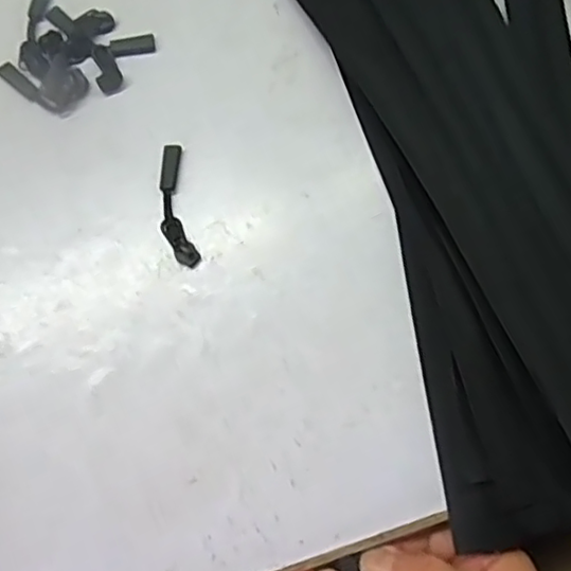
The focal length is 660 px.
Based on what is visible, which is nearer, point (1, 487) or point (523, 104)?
point (1, 487)

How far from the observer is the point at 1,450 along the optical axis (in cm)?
30.9

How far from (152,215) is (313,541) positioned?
6.77 inches

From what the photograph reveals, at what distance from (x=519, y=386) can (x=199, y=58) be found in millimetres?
229

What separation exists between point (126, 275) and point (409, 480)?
0.544ft

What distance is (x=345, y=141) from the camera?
0.35 m

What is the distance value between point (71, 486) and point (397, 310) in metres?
0.18

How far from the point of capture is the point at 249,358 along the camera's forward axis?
324mm

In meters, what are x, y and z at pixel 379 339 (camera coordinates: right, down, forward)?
(0.045, 0.026, 0.329)

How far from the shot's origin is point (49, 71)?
33.8 centimetres

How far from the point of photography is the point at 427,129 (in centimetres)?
33.7

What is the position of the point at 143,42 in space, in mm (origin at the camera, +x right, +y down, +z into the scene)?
(-76, -130, 346)

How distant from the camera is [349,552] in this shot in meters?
0.31

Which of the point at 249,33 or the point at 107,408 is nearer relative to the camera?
the point at 107,408

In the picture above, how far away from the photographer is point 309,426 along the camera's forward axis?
318 millimetres

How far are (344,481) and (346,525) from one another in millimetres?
19

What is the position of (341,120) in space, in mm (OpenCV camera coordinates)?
(29, -87, 348)

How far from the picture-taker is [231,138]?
34.3 cm

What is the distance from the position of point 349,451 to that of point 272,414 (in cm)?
3.9

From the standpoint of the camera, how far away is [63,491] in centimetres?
30.8

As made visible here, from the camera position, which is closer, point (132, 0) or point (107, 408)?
point (107, 408)
